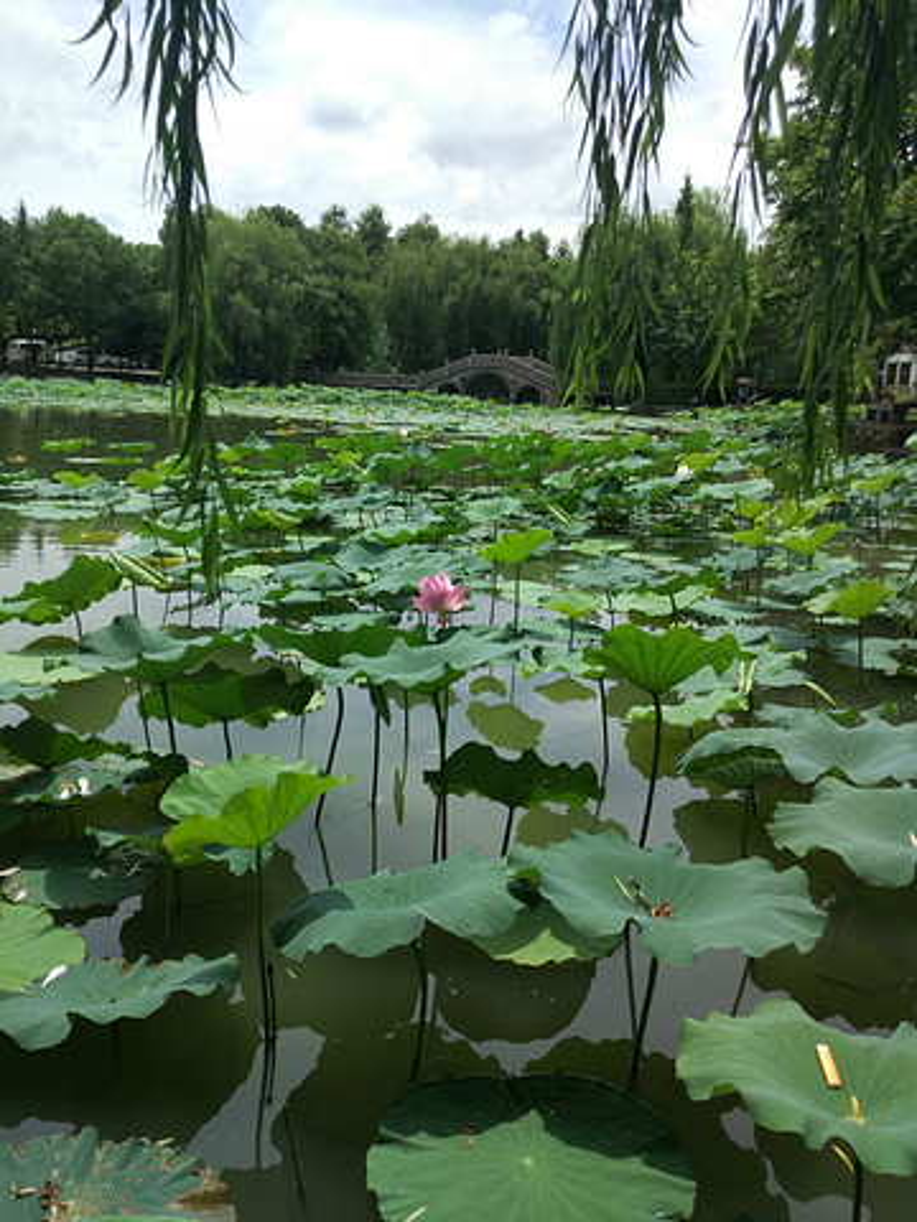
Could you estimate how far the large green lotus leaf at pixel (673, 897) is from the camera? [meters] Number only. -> 2.13
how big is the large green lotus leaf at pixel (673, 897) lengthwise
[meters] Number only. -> 0.48
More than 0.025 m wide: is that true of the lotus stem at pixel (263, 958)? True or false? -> false
